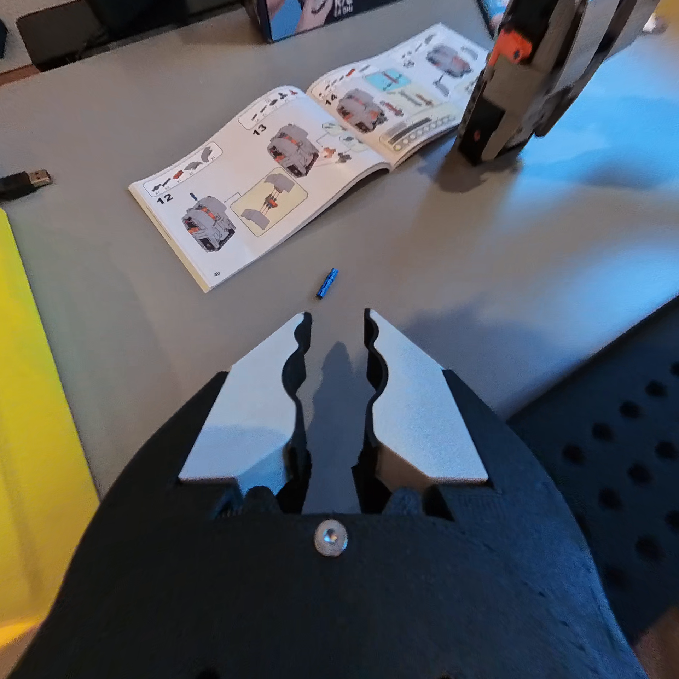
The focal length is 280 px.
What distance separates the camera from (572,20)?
15.0 cm

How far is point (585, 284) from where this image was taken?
205 millimetres

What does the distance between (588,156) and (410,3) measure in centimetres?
27.5

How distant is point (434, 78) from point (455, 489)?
14.49 inches

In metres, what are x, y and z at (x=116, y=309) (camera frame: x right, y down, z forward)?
(-0.157, -0.021, 0.201)

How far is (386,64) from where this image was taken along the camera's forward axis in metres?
0.286

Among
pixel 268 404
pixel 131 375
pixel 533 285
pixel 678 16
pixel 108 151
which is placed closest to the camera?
pixel 268 404

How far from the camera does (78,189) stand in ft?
0.778

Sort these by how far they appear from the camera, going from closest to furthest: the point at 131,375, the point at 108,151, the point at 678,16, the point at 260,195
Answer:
the point at 131,375
the point at 260,195
the point at 108,151
the point at 678,16

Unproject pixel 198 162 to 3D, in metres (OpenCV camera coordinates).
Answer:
(-0.120, -0.150, 0.242)

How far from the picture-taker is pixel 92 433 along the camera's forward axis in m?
0.174

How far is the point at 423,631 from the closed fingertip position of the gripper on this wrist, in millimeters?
126

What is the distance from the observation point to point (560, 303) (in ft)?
0.658

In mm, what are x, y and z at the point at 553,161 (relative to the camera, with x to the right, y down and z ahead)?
(184, -153, 245)

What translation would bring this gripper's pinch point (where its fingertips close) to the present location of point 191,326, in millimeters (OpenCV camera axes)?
(-101, 6, 44)

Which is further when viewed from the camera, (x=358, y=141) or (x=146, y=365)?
(x=358, y=141)

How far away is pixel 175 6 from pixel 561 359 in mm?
532

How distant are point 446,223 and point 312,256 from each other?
10.9 cm

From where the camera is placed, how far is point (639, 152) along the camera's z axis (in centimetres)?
24.8

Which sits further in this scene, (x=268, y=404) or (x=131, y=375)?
(x=131, y=375)

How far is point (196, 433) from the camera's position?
74 mm

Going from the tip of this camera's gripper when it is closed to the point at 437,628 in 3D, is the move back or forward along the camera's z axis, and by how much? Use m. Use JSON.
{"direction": "back", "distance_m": 0.112}

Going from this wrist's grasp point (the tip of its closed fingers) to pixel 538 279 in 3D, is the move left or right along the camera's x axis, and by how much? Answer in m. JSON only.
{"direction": "right", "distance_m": 0.145}

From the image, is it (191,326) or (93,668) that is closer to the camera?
(93,668)

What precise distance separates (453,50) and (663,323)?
0.323 m

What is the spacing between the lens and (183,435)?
0.073m

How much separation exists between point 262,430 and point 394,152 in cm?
25.4
